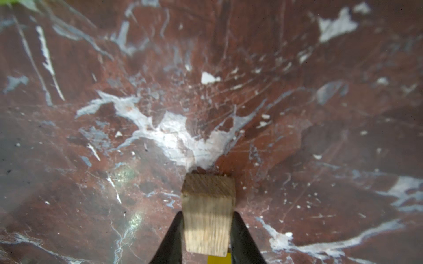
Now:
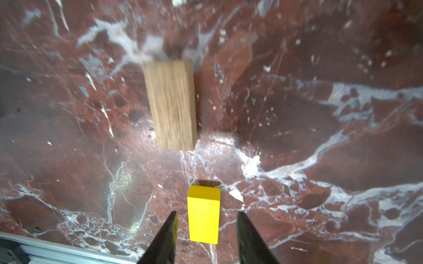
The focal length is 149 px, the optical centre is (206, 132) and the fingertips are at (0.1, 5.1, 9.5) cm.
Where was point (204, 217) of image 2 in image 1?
out of view
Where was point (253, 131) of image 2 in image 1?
[288, 211]
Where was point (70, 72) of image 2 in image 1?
[69, 141]
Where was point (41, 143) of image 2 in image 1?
[38, 201]
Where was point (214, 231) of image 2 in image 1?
out of view
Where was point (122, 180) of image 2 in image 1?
[131, 239]
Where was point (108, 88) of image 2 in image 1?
[115, 160]
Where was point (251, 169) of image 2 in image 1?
[280, 242]
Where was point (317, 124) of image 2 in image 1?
[368, 212]
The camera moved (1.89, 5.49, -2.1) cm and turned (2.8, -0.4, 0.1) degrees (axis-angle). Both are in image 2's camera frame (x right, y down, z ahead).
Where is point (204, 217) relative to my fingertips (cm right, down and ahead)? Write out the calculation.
Match in image 1: out of view, so can't triangulate
Depth by eye ≈ 14.3 cm
Right of the camera ≈ -0.2 cm
Down from the camera ≈ 7.6 cm
From the fingertips = (right, down, depth) - fingertips = (-0.2, 7.6, 14.3) - (0.1, 5.1, 9.5) = (-0.3, 2.5, 4.8) cm
Between the fingers? no
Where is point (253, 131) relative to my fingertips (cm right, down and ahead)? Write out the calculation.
Match in image 1: (288, 211)
Lens distortion: small
Corrected for the turn = (288, 211) rotated by (-2.8, 0.4, -0.1) degrees = (292, 221)
Shift in y = 221 - 131 = 90 px
Pixels from centre = 221 - 132 = 89 px
Depth = (focal length * move down - pixels from centre * move ahead) / shift = (149 * 5.49 - 89 * (-2.1)) / 90 = (818.01 - (-186.9)) / 90 = 1004.91 / 90 = 11.2 cm
Right of the camera = (x - centre x) * depth / focal length = (253 - 206) * 11.2 / 149 = 3.5 cm
Down from the camera = (y - centre y) * depth / focal length = (131 - 132) * 11.2 / 149 = -0.1 cm
From the fingertips = (right, down, depth) - fingertips = (3.5, -0.1, 11.2) - (0.1, 5.1, 9.5) = (3.4, -5.2, 1.7) cm
Between the fingers? no
